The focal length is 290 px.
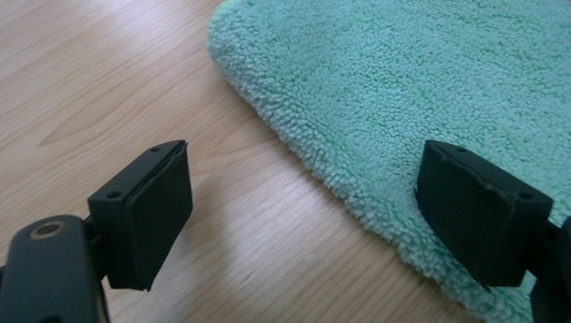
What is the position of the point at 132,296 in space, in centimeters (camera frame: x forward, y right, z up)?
(9.6, -5.1, -4.5)

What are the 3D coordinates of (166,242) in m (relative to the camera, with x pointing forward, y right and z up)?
(0.076, -0.031, -0.021)

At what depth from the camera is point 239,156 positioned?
0.375 feet

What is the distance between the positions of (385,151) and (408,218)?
23 mm

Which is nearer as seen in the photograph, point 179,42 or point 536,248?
point 536,248

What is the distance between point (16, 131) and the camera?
125 mm

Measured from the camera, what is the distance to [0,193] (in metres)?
0.114

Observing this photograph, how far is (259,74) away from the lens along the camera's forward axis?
0.097m

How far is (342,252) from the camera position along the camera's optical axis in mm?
98

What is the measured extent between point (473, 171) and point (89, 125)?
0.141 meters

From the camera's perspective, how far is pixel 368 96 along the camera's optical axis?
105 mm

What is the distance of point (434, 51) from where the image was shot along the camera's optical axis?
11.9cm

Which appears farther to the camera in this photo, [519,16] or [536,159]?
[519,16]

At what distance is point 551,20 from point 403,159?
0.326 feet

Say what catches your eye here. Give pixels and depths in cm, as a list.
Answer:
- towel (418, 86): 11.0 cm

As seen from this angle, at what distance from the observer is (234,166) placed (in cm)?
11.3

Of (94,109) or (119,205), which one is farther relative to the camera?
(94,109)

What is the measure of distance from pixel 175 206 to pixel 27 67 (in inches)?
4.89
